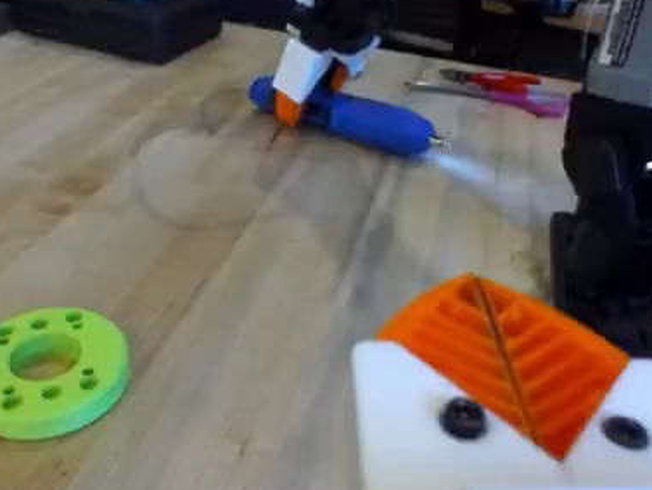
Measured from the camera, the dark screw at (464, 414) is 11.5 centimetres away.
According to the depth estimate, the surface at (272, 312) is 42.9 centimetres from the camera.
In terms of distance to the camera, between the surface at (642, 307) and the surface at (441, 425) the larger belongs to the surface at (642, 307).
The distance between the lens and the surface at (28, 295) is 42.1 centimetres.
